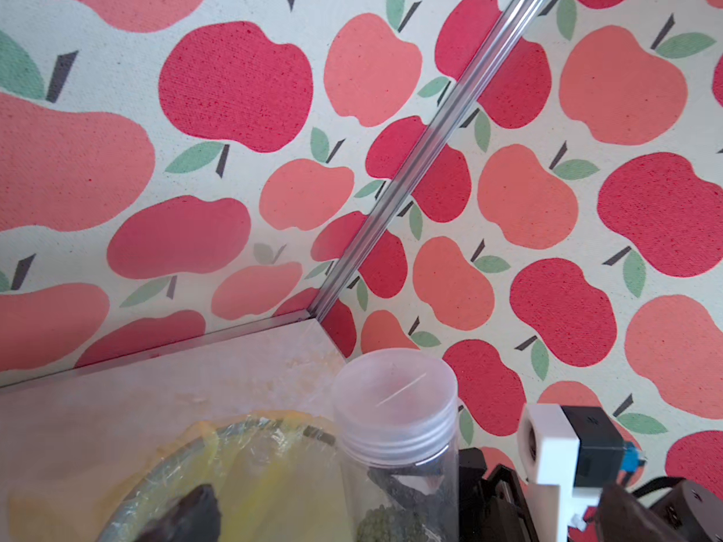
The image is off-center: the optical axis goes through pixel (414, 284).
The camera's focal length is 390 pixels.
Express the frosted round lid's location in a fingertip-centered frame whose axes match the camera (x forward, y left, z up). Units: cm. (7.6, 0.6, -0.9)
Compute the offset of the tall jar from the fingertips (where they meet when closed) in the camera frame, x forward, y left, z up, in cm. (8.6, -0.1, -5.7)
